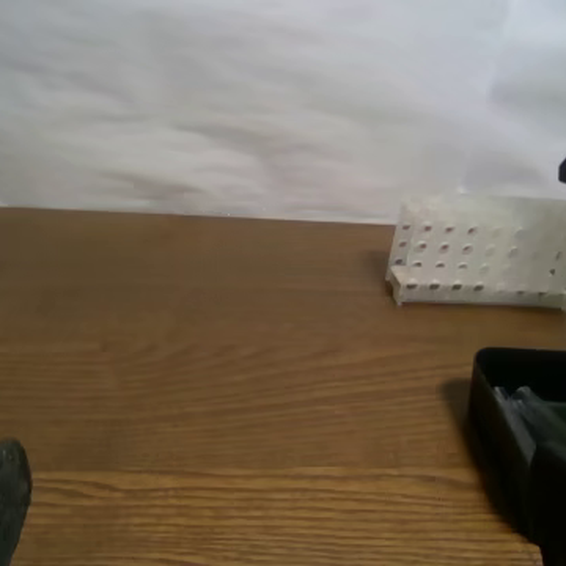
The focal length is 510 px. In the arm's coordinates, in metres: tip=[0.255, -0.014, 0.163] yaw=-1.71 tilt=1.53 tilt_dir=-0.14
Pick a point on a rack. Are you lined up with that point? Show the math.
Rack: at (499, 252)
Where the gripper would land if it went straight down: below the picture
Error right in the picture ≈ 0.194 m
Error up in the picture ≈ 0.369 m
Picture right, in the arm's axes = (cos(yaw), sin(yaw)) = (cos(-1.71), sin(-1.71)) = (-0.139, -0.990)
Picture up, in the arm's axes = (-sin(yaw), cos(yaw)) = (0.990, -0.139)
Move = error right × picture right + error up × picture up = 0.194 × (-0.139, -0.990) + 0.369 × (0.990, -0.139) = (0.338, -0.243) m
Target = tip + move = (0.255, -0.014) + (0.338, -0.243) = (0.593, -0.257) m
Distance to move = √(0.338² + (-0.243)²) = 0.416 m
Lined up (within 0.02 m)? 0.416 ≥ 0.02, so no
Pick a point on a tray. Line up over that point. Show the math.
Tray: at (519, 385)
Where the gripper would land if it went straight down: below the picture
Error right in the picture ≈ 0.178 m
Error up in the picture ≈ 0.232 m
Picture right, in the arm's axes = (cos(yaw), sin(yaw)) = (cos(-1.71), sin(-1.71)) = (-0.139, -0.990)
Picture up, in the arm's axes = (-sin(yaw), cos(yaw)) = (0.990, -0.139)
Move = error right × picture right + error up × picture up = 0.178 × (-0.139, -0.990) + 0.232 × (0.990, -0.139) = (0.205, -0.208) m
Target = tip + move = (0.255, -0.014) + (0.205, -0.208) = (0.460, -0.222) m
Distance to move = √(0.205² + (-0.208)²) = 0.292 m
Lined up to begin with (within 0.02 m)? 0.292 ≥ 0.02, so no
